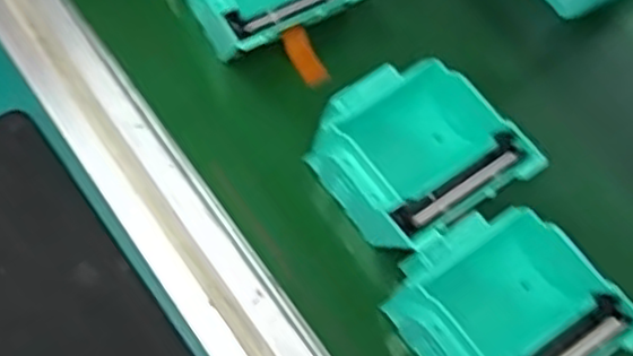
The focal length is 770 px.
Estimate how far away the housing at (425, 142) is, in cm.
35.3
